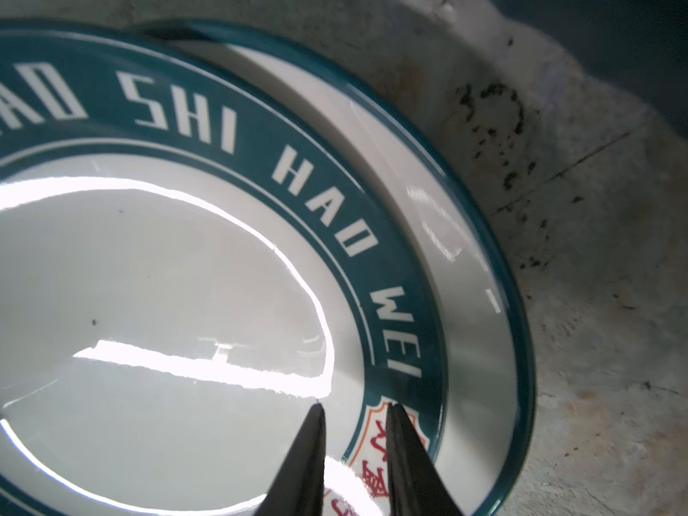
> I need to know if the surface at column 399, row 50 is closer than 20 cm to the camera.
Yes.
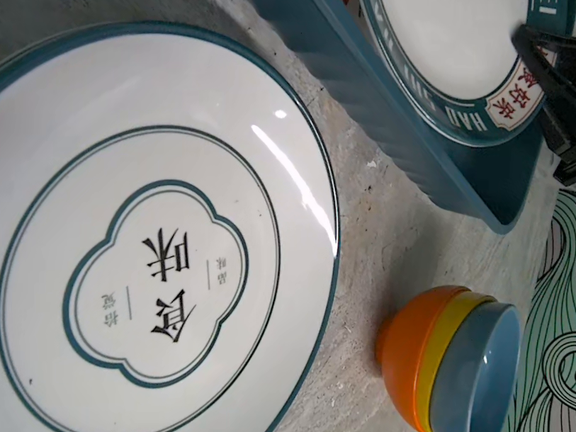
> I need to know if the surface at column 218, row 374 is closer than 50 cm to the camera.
Yes.
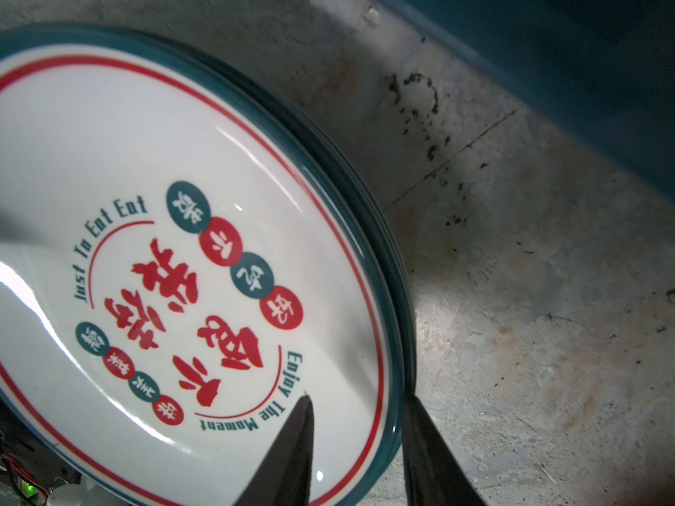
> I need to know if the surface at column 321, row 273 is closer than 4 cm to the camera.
No.
